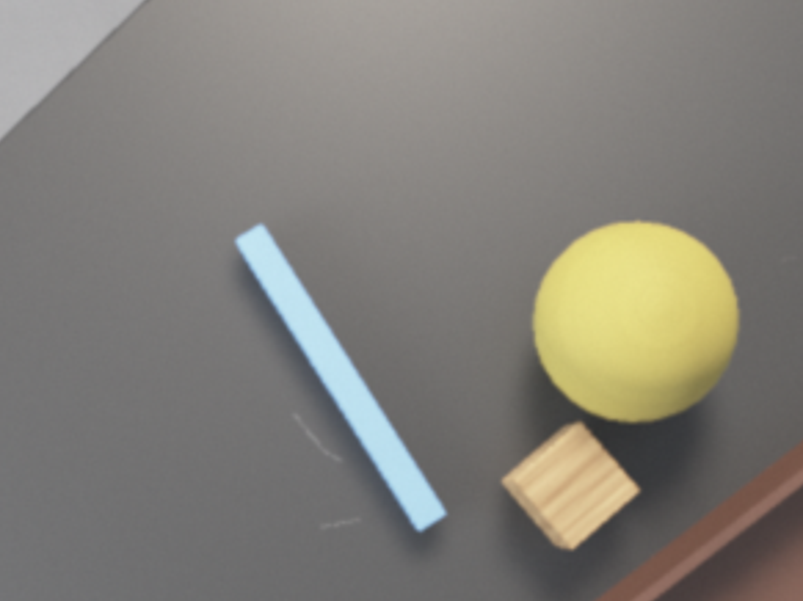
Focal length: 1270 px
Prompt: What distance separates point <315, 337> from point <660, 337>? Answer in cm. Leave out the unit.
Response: 12

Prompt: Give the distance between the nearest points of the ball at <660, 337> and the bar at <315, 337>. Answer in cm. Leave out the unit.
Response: 6

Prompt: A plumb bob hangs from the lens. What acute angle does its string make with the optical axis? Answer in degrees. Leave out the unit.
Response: 10

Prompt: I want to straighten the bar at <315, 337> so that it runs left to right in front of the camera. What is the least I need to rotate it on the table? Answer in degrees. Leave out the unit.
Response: 57

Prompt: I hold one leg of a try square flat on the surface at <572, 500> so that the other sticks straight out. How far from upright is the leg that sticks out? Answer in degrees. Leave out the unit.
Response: 0

